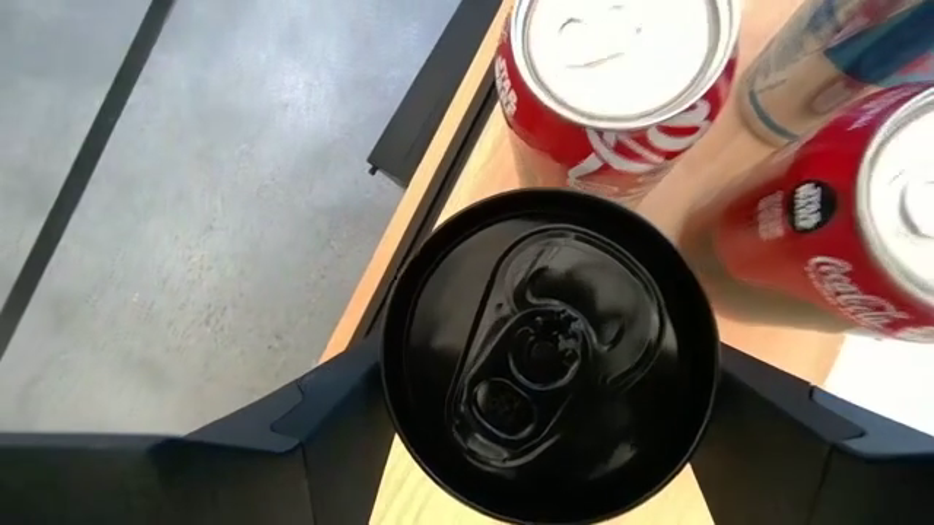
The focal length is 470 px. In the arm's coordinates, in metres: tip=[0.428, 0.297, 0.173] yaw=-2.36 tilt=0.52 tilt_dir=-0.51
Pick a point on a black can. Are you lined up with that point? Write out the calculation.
Black can: pixel (550, 355)
Where the gripper would land: (514, 350)
Gap right in the picture: about 0.008 m
Gap up in the picture: about -0.001 m
Picture right, in the arm's axes = (cos(yaw), sin(yaw)) = (cos(-2.36), sin(-2.36)) = (-0.710, -0.704)
Picture up, in the arm's axes = (-sin(yaw), cos(yaw)) = (0.704, -0.710)
Move = gap right * picture right + gap up * picture up = 0.008 * (-0.710, -0.704) + (-0.001) * (0.704, -0.710) = (-0.006, -0.005) m
Goal = tip + move = (0.428, 0.297) + (-0.006, -0.005) = (0.422, 0.292) m
Distance to move = sqrt((-0.006)^2 + (-0.005)^2) = 0.008 m
Lined up (within 0.02 m)? 0.008 < 0.02, so yes
